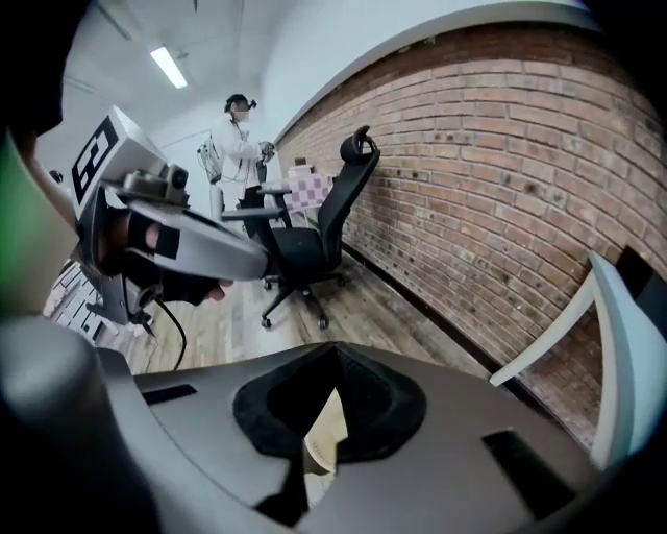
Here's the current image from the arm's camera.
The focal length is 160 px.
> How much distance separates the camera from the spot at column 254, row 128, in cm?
239.2 centimeters
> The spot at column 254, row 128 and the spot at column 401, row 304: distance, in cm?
395.8 centimeters
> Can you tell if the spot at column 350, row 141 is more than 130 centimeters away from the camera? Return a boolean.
false
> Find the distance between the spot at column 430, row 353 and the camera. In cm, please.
72.3 centimeters
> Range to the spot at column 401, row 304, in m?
1.021 meters
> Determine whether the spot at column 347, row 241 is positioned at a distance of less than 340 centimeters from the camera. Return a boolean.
true
